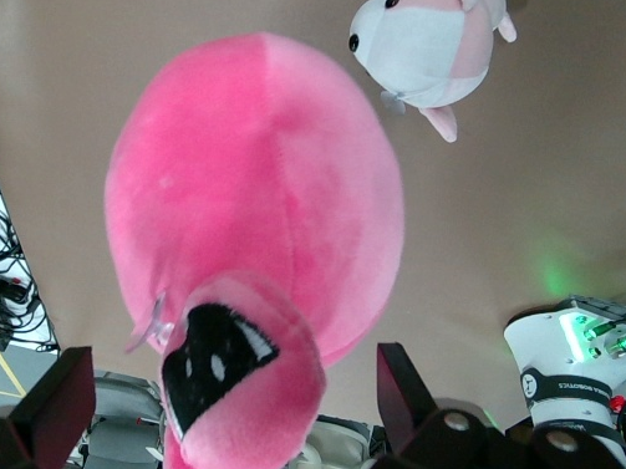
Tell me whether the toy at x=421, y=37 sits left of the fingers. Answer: No
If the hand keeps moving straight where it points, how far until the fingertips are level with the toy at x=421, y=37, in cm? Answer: 21.7
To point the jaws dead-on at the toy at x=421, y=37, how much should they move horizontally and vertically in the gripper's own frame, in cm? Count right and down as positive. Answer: [12.9, -14.1]
